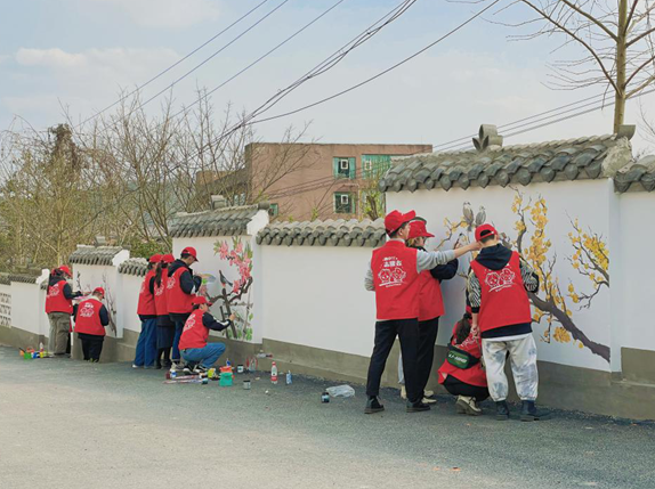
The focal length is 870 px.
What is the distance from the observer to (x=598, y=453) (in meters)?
6.42

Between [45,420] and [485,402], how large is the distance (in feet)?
14.7

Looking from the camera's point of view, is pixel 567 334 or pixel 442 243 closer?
pixel 567 334

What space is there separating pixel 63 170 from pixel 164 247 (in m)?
5.89

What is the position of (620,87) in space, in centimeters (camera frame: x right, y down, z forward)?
(389, -209, 1159)

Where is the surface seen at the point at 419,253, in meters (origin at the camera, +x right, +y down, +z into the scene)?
(0.89, 0.09, 8.46)

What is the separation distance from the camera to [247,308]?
42.8 ft

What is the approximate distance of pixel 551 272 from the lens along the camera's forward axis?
821 cm

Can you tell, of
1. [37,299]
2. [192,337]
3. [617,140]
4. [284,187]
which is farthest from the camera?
[284,187]

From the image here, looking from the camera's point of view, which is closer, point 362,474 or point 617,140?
point 362,474

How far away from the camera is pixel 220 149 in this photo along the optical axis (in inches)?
954

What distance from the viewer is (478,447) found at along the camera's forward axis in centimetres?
678

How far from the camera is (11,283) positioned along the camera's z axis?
25.1 metres

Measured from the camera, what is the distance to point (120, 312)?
1793cm

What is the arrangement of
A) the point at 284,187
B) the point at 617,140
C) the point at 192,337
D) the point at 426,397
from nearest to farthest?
1. the point at 617,140
2. the point at 426,397
3. the point at 192,337
4. the point at 284,187

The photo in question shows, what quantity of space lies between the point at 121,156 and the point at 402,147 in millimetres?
31986

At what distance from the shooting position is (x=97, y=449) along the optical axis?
23.8 feet

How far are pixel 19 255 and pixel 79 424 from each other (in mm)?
23123

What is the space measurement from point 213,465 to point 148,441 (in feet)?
4.06

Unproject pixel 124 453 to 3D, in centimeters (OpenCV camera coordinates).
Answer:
(-164, 169, 707)

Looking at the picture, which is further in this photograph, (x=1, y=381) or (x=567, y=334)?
(x=1, y=381)

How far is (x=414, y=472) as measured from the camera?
20.0ft

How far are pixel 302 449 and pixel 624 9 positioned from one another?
763cm
